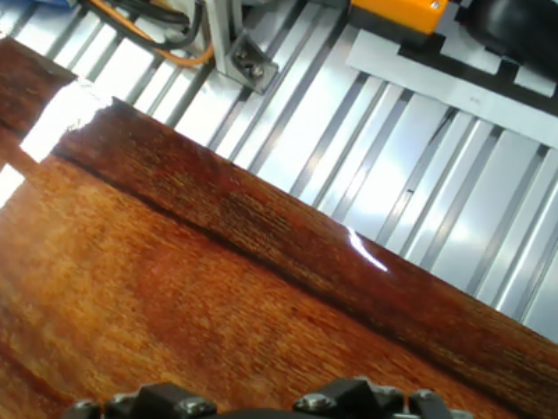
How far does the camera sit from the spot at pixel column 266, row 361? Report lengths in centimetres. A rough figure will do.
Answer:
I'd estimate 48 cm.
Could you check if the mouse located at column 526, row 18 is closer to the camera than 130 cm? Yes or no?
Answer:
Yes.
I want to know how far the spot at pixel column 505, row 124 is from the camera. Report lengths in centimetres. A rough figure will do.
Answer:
Looks like 53 cm.
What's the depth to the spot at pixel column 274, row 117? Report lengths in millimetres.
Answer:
530 mm.
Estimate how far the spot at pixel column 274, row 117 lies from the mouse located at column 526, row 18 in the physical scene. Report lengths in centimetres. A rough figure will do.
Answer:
Close to 22 cm.
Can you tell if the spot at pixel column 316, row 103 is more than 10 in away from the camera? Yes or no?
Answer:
Yes.
